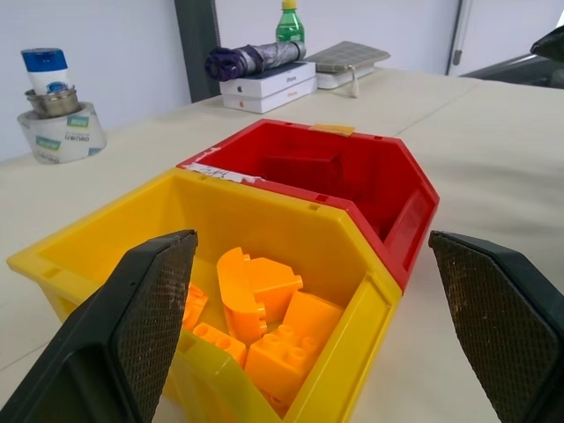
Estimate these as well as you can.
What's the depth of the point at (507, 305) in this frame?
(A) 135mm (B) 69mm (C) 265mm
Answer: (B) 69mm
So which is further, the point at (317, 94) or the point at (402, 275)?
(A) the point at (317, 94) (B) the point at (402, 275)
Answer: (A) the point at (317, 94)
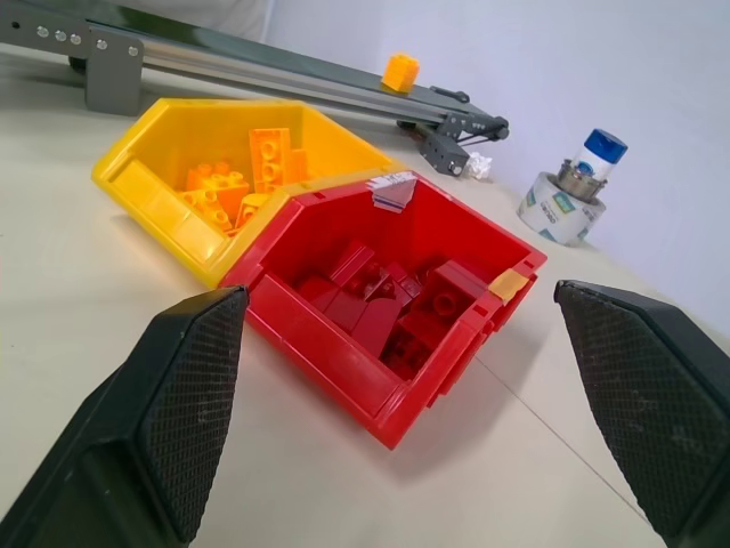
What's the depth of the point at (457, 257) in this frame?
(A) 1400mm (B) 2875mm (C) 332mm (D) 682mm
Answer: (C) 332mm
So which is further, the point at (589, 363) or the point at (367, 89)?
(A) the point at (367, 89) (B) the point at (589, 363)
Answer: (A) the point at (367, 89)
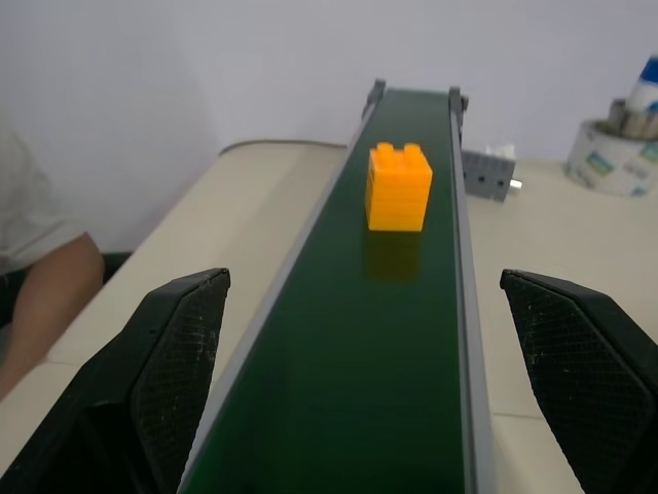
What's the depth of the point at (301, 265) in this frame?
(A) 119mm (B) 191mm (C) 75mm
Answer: (B) 191mm
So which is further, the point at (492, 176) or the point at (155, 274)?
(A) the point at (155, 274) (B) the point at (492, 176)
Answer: (B) the point at (492, 176)
